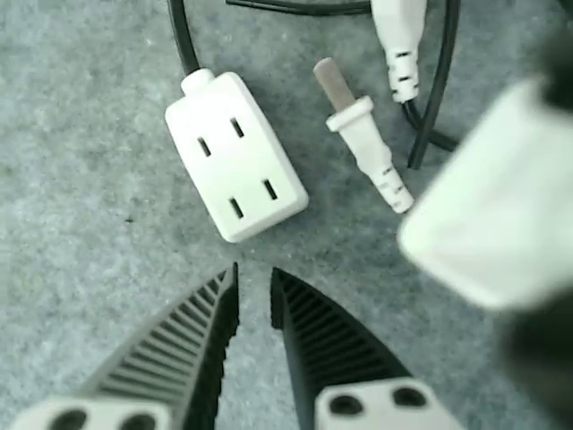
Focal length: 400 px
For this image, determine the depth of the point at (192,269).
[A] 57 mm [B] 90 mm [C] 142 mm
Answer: C
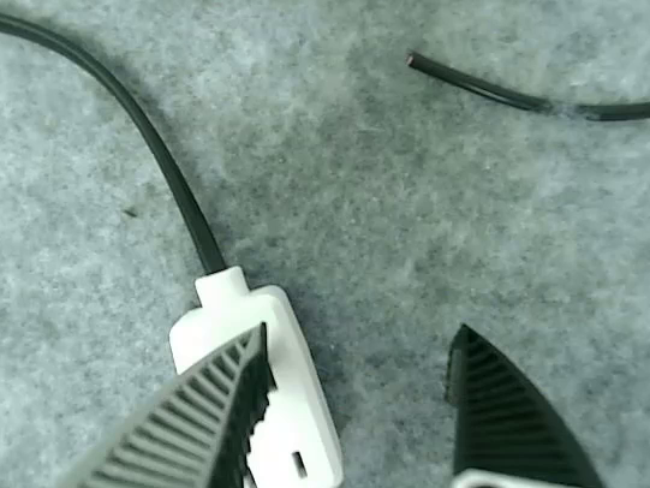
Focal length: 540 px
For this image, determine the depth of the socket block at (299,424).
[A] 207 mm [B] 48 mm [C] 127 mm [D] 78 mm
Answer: C
